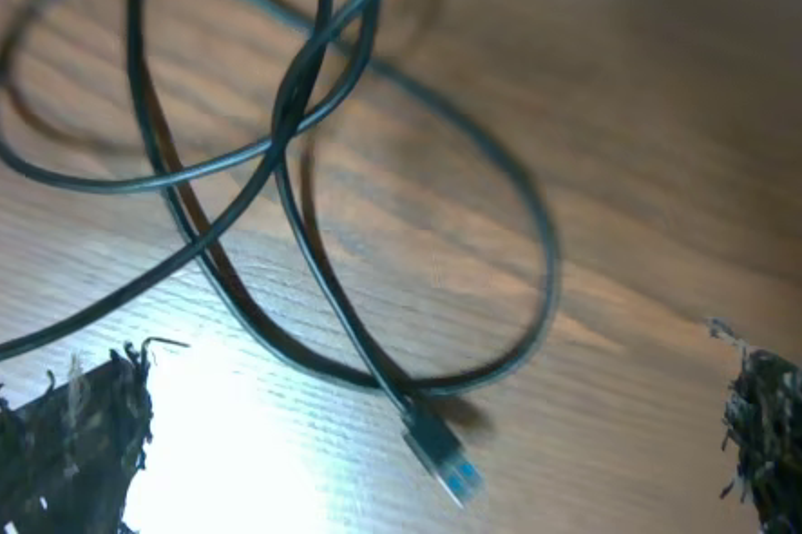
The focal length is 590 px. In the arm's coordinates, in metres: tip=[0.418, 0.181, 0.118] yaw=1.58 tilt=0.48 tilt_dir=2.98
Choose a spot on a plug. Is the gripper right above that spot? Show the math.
Plug: pixel (437, 446)
Spot straight below the gripper: (398, 313)
Offset right in the image ≈ 0.015 m
Offset up in the image ≈ -0.049 m
Image right, in the arm's axes = (cos(yaw), sin(yaw)) = (cos(1.58), sin(1.58)) = (-0.009, 1.000)
Image up, in the arm's axes = (-sin(yaw), cos(yaw)) = (-1.000, -0.009)
Move = offset right * image right + offset up * image up = 0.015 * (-0.009, 1.000) + (-0.049) * (-1.000, -0.009) = (0.049, 0.015) m
New position = tip + move = (0.418, 0.181) + (0.049, 0.015) = (0.467, 0.196) m
Distance to move = sqrt(0.049^2 + 0.015^2) = 0.051 m
Lined up (within 0.02 m)? 0.051 >= 0.02, so no
